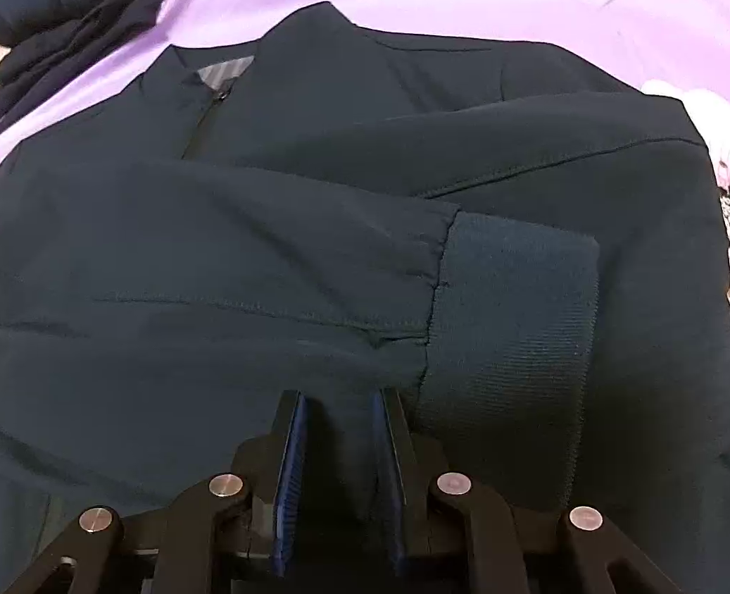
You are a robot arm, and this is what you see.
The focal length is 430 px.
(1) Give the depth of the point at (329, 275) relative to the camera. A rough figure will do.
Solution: The depth is 13 cm.
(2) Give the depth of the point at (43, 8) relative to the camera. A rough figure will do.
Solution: The depth is 33 cm.
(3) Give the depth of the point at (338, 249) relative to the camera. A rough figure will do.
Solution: The depth is 14 cm.
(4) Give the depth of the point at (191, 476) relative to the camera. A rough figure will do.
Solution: The depth is 12 cm.
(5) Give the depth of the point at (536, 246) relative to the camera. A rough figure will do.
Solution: The depth is 13 cm.
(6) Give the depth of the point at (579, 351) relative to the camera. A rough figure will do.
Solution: The depth is 11 cm.
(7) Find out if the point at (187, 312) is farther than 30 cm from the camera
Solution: no
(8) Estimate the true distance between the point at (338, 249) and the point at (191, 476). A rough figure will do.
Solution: They're about 8 cm apart.
